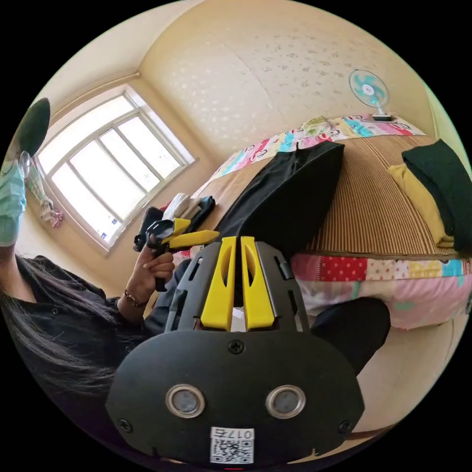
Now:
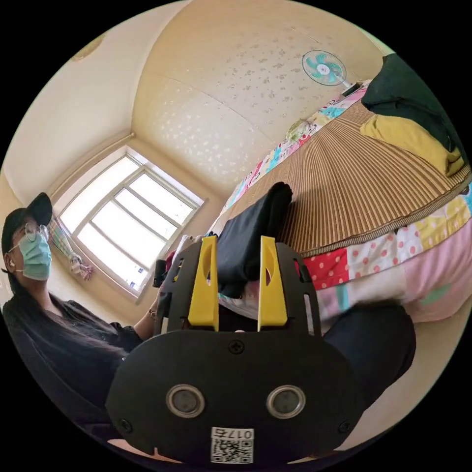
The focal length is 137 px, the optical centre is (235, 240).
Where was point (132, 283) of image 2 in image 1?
[104, 234]
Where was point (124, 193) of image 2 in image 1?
[111, 135]
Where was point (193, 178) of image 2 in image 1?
[189, 133]
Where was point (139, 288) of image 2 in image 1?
[111, 241]
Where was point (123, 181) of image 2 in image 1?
[112, 121]
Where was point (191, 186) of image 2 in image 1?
[184, 141]
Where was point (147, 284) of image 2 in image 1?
[120, 237]
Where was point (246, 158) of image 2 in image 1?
[252, 130]
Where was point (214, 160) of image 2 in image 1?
[218, 121]
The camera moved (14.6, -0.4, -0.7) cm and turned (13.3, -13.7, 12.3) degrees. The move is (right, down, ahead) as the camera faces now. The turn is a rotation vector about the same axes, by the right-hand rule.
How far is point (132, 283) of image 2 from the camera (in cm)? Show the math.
In image 1: (104, 234)
Lens distortion: too large to triangulate
Estimated depth ~ 129.8 cm
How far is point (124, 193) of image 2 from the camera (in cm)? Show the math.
In image 1: (111, 135)
Lens distortion: too large to triangulate
Estimated depth ~ 146.2 cm
